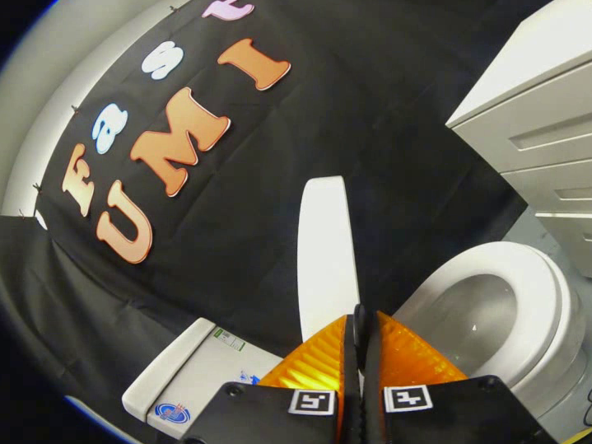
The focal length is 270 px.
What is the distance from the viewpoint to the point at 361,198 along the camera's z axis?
2.802ft

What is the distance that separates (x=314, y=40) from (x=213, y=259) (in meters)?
1.01

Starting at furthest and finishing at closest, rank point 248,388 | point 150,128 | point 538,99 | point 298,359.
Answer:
point 150,128
point 538,99
point 298,359
point 248,388

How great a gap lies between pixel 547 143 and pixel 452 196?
27.01 inches

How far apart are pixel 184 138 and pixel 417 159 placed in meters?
0.84

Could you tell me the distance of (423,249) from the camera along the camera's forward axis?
85.6 centimetres

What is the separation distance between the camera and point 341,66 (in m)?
0.82

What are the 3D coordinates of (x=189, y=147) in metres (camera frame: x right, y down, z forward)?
(-0.400, -0.297, 0.899)

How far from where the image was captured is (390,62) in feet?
2.59

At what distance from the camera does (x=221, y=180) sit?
0.90m

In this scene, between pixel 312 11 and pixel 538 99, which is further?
pixel 312 11

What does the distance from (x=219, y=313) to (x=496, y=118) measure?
107.2 cm

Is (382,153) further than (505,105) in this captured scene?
Yes

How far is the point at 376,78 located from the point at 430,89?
0.678 ft

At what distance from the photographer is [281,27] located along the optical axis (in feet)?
2.72

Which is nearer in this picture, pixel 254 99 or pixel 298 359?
pixel 298 359

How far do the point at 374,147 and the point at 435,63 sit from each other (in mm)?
497

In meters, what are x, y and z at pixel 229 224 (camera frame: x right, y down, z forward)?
(-0.230, 0.012, 0.908)

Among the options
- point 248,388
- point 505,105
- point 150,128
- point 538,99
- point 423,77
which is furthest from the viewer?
point 150,128

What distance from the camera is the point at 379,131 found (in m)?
0.83

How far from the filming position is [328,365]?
0.326 ft

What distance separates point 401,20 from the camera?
73.9 centimetres

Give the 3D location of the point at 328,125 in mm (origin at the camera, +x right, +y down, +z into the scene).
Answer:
(96, -367, 844)
